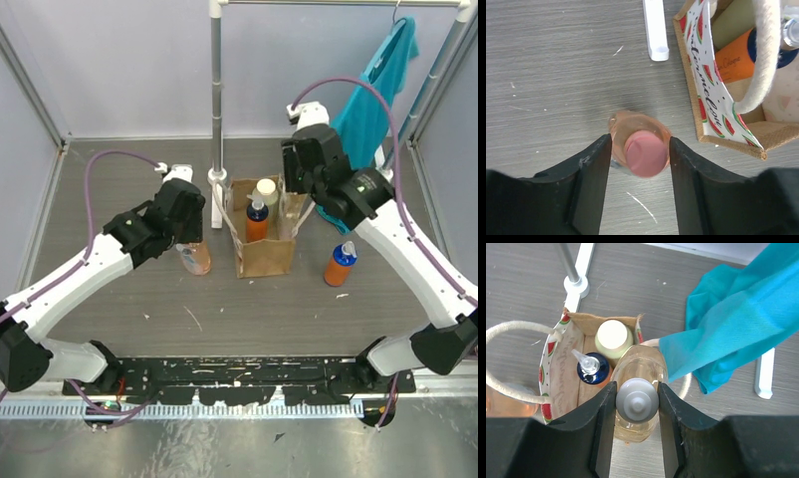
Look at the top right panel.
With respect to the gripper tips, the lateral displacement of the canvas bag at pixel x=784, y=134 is 0.15 meters right.
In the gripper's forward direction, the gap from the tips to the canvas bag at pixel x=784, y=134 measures 0.03 meters.
